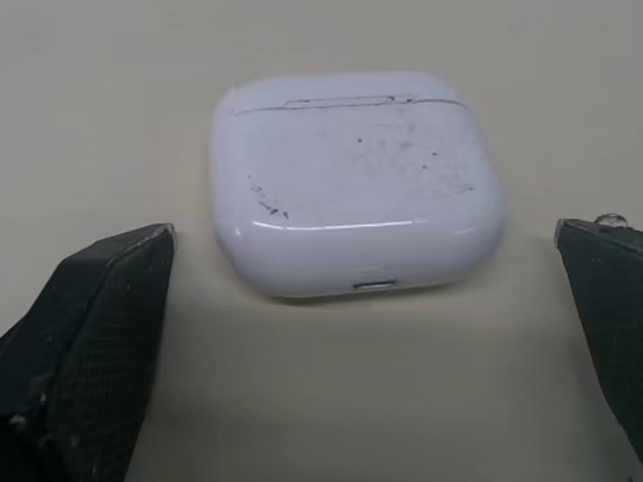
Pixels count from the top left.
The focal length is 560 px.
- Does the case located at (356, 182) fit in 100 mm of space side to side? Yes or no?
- Yes
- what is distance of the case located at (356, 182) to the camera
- The camera is 3.6 in from the case located at (356, 182).
